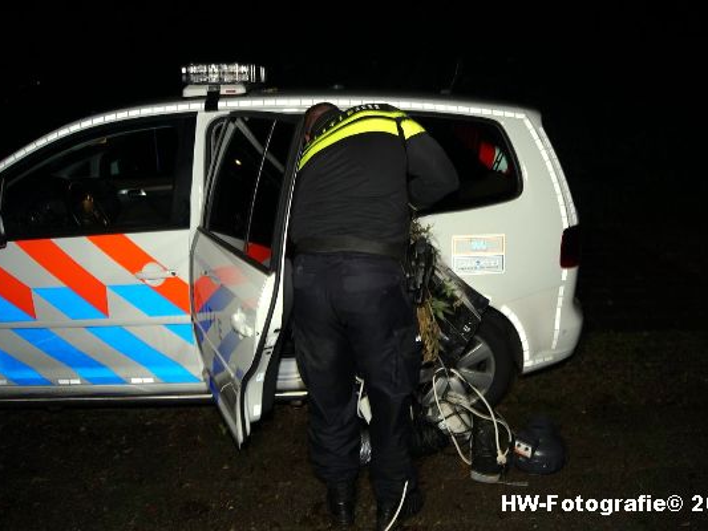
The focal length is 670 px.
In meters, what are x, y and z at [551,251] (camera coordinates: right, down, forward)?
(0.98, -0.07, 3.30)

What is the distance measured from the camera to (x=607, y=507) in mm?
2902

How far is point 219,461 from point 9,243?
145 cm

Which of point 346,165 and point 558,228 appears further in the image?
point 558,228

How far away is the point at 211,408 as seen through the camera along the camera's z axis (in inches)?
151

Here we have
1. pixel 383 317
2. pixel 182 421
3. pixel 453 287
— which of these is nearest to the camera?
pixel 383 317

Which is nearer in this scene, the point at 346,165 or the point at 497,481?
the point at 346,165

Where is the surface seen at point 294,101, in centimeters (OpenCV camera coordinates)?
(-29, -79, 323)

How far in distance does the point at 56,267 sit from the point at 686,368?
370 cm

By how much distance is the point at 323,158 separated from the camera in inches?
100

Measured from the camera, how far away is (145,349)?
3.26m

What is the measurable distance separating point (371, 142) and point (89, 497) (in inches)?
81.4

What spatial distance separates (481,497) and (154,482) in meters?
1.52

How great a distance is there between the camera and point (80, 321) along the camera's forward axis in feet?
10.7

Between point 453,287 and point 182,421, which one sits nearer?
point 453,287

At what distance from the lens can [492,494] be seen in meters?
3.01

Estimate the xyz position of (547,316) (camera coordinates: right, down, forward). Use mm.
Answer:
(991, 261, 3413)

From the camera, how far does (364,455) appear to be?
3115 mm

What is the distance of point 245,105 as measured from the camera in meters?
3.21

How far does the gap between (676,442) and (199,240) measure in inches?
100

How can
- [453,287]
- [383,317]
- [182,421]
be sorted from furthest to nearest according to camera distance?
1. [182,421]
2. [453,287]
3. [383,317]

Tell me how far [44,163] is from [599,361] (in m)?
3.45

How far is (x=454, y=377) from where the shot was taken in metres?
3.39
